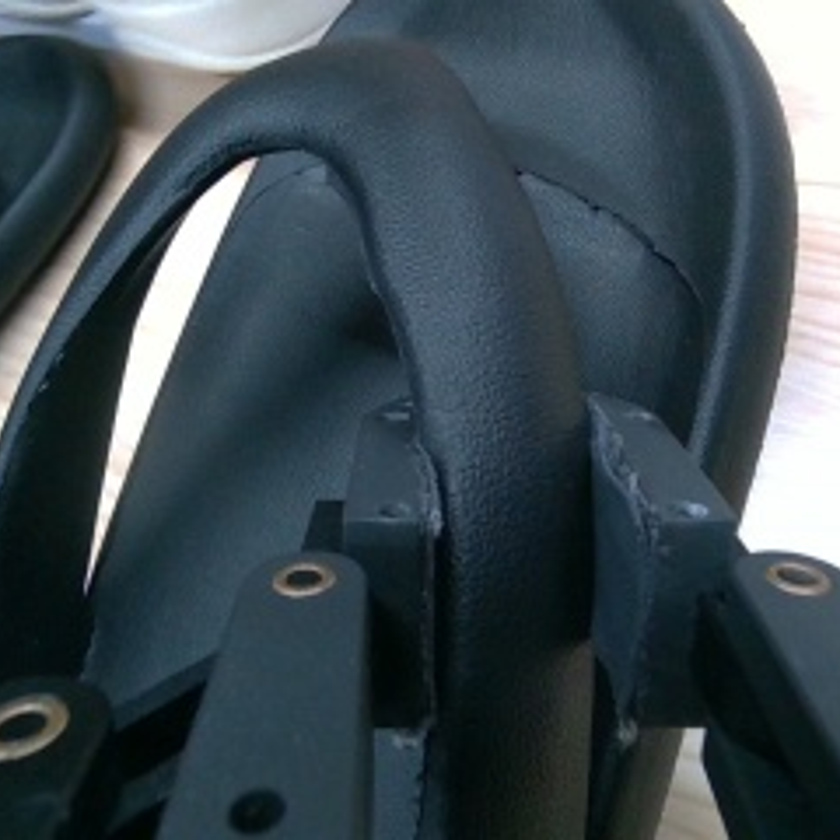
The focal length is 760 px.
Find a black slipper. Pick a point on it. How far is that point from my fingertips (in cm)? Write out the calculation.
Where the fingertips would meet: at (502, 463), depth ≈ 11.2 cm
Black slipper: at (621, 92), depth ≈ 15.8 cm
Forward = object depth - fingertip depth = 15.8 - 11.2 = 4.6 cm
Right of the fingertips ≈ 2.8 cm
Down from the fingertips ≈ -7.5 cm
Distance = √(forward² + right² + down²) = √(4.6² + 2.8² + (-7.5)²) = 9.2 cm
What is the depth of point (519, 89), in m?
0.172
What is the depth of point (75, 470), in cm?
16.4
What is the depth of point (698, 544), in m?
0.071
